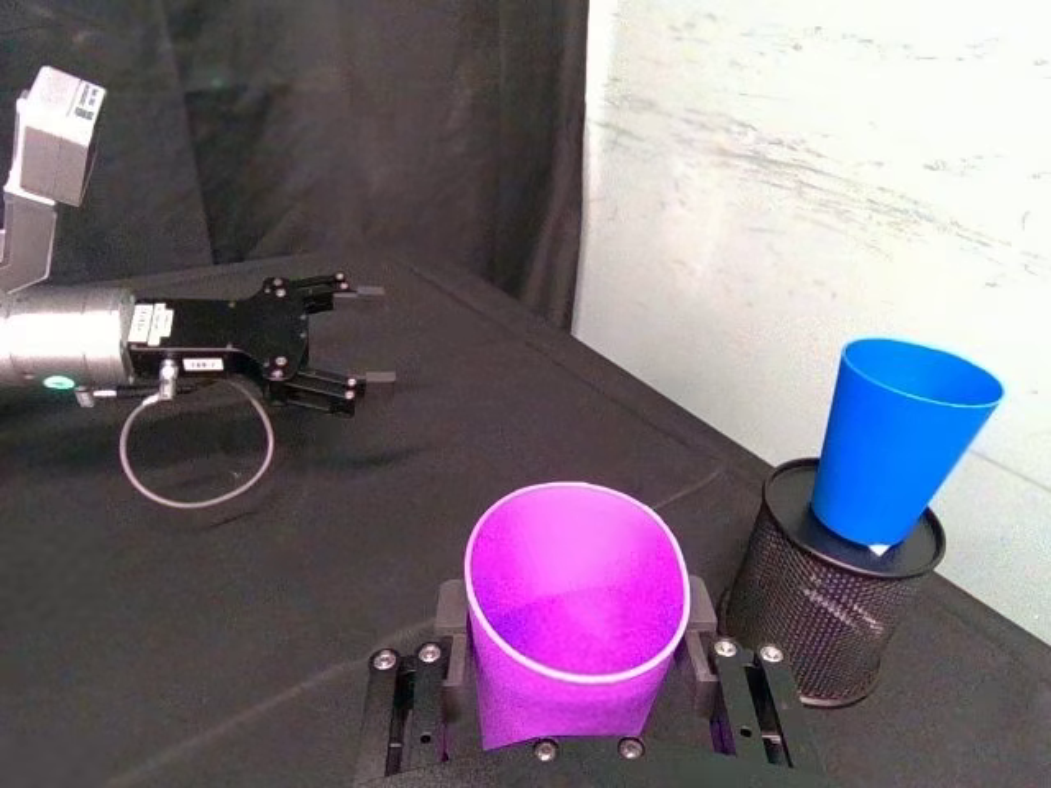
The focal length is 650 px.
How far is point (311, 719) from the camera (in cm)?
30.7
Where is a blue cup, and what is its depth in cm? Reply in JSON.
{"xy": [910, 403], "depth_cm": 25.2}
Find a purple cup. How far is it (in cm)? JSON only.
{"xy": [575, 567], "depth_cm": 17.3}
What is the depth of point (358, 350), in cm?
62.1
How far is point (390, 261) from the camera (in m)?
0.82
